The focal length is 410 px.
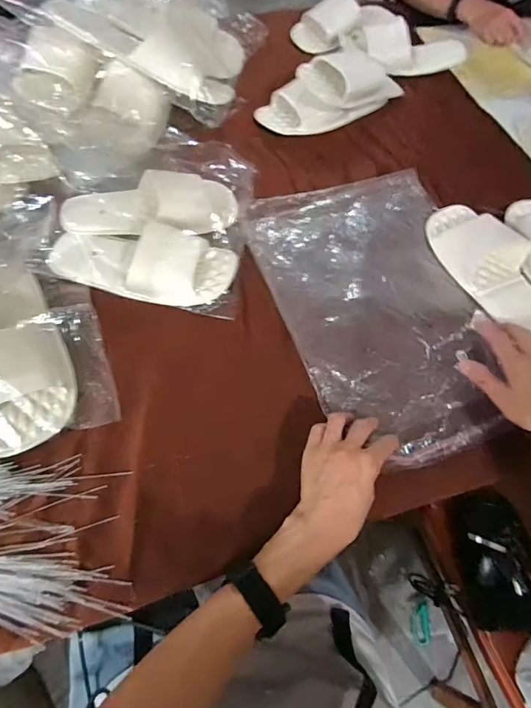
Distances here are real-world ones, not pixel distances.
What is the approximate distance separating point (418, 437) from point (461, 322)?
174 millimetres

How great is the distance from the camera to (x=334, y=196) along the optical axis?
591 mm

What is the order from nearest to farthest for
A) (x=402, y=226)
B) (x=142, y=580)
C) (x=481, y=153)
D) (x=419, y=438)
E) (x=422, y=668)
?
(x=142, y=580), (x=419, y=438), (x=402, y=226), (x=481, y=153), (x=422, y=668)

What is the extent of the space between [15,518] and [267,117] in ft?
2.249

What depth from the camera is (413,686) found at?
3.342ft

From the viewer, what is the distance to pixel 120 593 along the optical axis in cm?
38.0

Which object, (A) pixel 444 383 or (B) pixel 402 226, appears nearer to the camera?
(A) pixel 444 383

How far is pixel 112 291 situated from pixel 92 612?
339 millimetres

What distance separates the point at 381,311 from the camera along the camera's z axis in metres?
0.525

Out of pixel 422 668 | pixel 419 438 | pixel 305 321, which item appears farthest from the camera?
pixel 422 668

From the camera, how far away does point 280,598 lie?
1.116ft

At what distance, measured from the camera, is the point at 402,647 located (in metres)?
1.055

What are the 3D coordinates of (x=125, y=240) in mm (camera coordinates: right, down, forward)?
(-190, -155, 553)

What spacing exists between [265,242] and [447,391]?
294mm

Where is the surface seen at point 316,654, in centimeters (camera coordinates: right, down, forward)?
(6.1, 36.0, 50.7)

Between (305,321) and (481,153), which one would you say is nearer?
(305,321)

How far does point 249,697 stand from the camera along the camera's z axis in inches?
17.36

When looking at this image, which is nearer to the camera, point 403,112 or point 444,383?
point 444,383

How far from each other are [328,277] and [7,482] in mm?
430

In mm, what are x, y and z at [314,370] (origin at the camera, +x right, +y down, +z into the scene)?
(56, 19, 480)

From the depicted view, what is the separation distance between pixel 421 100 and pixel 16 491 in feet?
2.916

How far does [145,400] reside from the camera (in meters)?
0.461

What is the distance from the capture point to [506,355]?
458 millimetres
